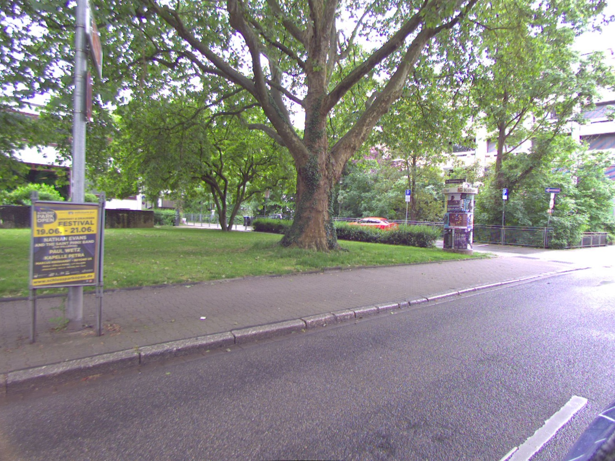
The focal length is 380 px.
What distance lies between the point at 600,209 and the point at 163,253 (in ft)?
102

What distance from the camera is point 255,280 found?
8.22m

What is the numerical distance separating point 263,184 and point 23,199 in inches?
563

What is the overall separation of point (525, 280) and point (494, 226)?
1693cm

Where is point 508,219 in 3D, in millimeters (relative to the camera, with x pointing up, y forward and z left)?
(745, 26150, -13711)

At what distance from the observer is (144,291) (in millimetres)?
6767

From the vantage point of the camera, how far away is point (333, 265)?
1013 centimetres

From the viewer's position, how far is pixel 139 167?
70.4ft

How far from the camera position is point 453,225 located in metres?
16.5

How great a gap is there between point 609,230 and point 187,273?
3211 centimetres

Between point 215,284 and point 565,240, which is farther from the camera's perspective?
point 565,240

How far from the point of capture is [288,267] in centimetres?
946

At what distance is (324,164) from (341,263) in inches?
136

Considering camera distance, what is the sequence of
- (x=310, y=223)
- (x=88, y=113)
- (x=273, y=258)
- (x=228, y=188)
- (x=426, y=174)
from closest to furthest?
(x=88, y=113) → (x=273, y=258) → (x=310, y=223) → (x=228, y=188) → (x=426, y=174)

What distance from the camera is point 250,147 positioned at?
83.2ft

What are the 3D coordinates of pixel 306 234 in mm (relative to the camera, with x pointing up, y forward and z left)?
(-132, 12219, 53)

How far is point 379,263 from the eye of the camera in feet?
37.8

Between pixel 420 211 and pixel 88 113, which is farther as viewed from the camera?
pixel 420 211

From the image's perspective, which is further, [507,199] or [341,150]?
[507,199]

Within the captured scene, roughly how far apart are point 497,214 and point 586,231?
5.37 meters

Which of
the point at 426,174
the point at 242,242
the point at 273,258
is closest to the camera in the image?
the point at 273,258

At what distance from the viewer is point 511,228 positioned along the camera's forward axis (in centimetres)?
2459

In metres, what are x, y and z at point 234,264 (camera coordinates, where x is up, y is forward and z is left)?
(-0.81, 9.33, 1.79)
